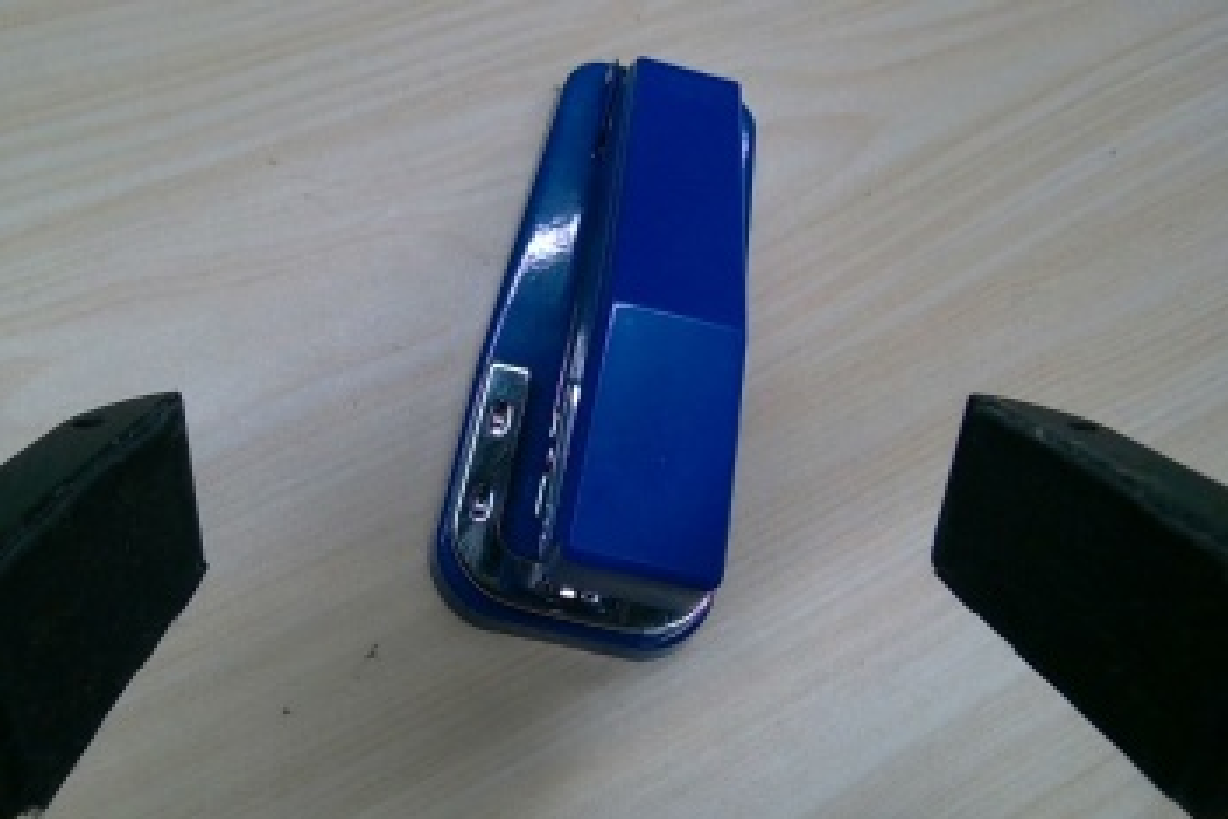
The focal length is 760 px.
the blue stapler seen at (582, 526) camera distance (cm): 11.5
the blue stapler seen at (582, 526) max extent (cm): 12.3
